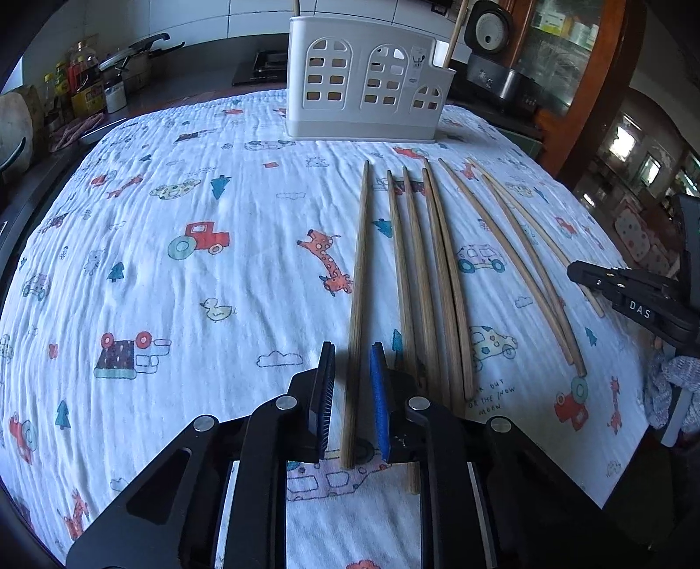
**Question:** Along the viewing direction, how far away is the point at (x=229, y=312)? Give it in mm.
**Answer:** Approx. 135 millimeters.

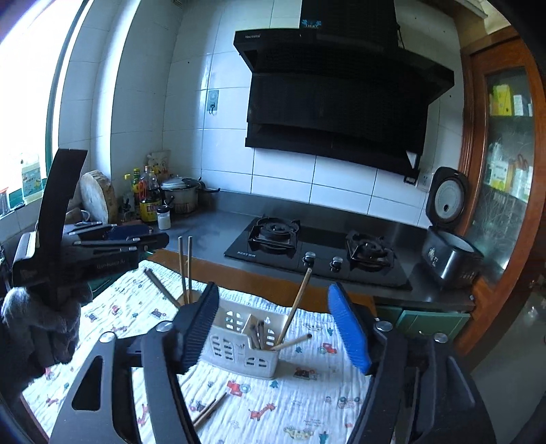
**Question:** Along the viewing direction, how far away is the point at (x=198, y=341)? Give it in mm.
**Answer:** Approx. 86 millimeters.

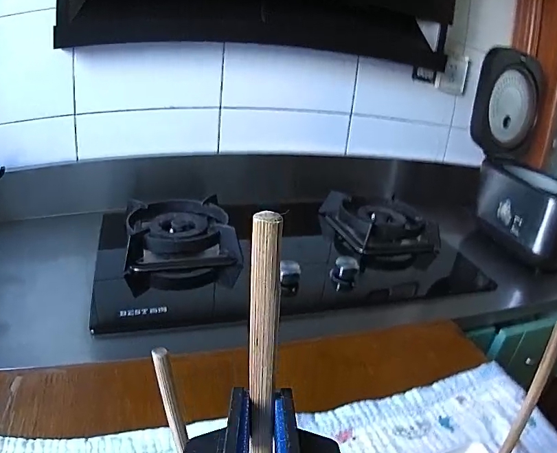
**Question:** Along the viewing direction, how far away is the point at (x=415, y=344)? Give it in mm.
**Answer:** Approx. 573 millimeters.

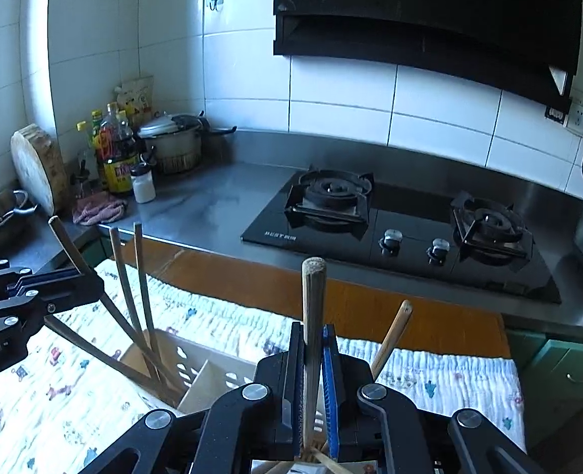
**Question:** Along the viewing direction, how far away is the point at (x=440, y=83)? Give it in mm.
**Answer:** Approx. 768 millimeters.

